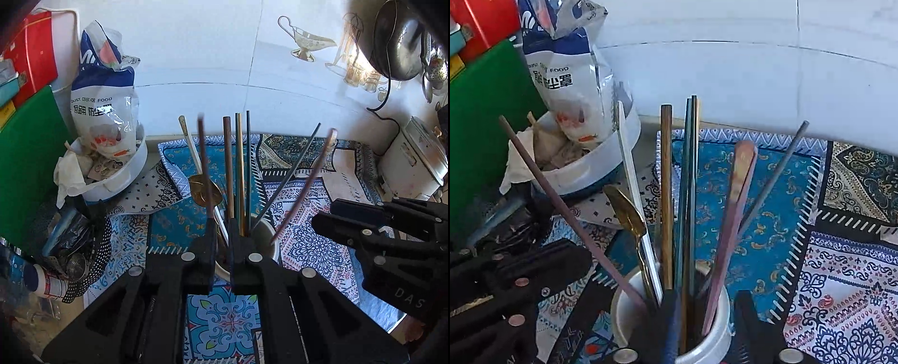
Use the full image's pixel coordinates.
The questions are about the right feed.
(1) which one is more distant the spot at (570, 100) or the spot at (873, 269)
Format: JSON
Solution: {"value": "spot at (570, 100)"}
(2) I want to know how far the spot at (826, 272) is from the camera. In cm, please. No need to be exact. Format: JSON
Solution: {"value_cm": 28}
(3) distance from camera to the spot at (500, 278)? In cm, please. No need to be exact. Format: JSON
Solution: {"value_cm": 12}
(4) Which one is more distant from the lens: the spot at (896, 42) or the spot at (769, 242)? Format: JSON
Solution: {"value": "spot at (769, 242)"}
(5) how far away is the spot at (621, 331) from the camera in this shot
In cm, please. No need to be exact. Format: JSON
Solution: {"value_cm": 20}
